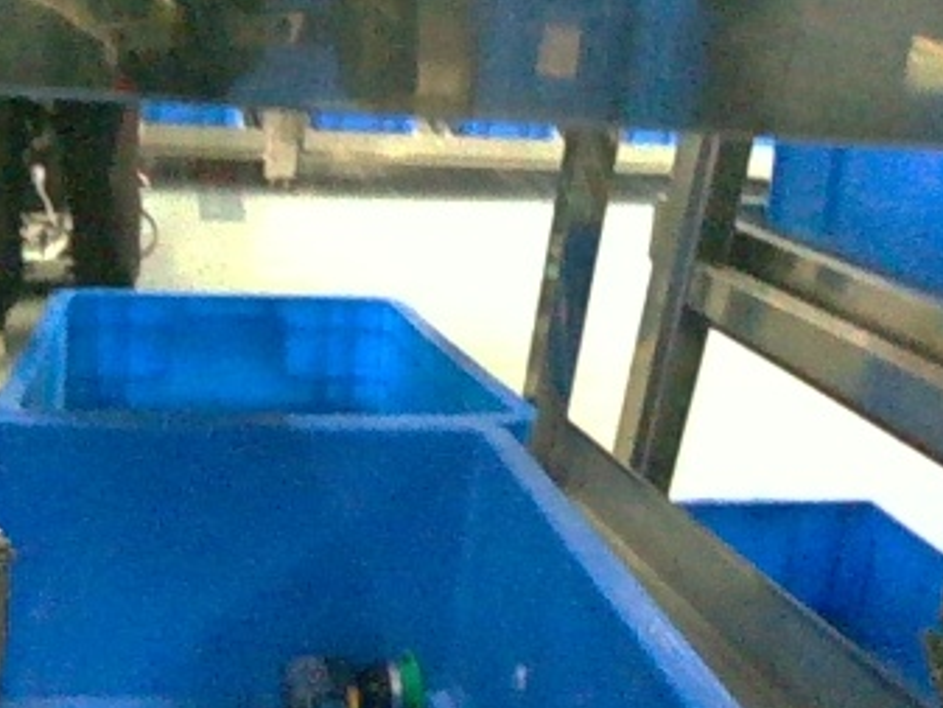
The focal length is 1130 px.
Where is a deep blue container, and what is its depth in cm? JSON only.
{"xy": [110, 348], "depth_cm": 102.7}
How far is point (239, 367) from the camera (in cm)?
106.2
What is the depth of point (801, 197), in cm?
107.9
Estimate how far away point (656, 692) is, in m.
0.395
